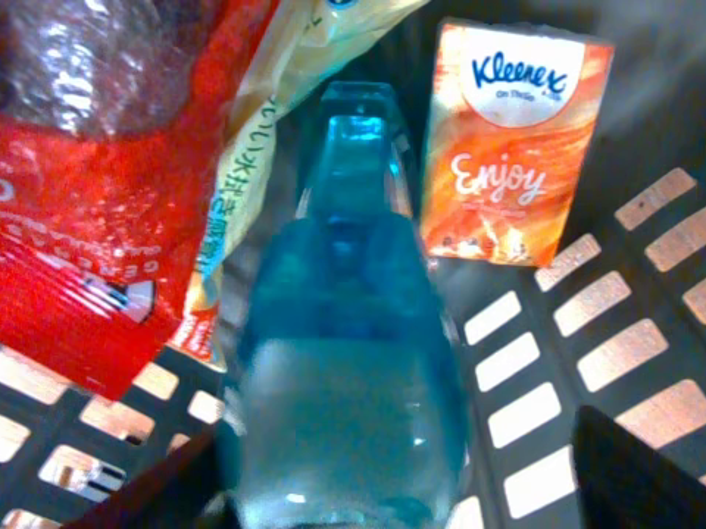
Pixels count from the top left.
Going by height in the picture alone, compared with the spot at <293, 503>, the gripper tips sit higher.
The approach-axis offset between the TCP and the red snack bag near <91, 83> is 0.7 inches.
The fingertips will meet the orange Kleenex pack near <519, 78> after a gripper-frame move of 1.2 inches right, 2.4 inches up and 3.0 inches forward.
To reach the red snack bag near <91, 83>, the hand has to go left.
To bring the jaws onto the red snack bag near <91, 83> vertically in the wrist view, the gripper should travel 2.5 inches up.
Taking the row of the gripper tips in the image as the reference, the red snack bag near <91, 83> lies above it.
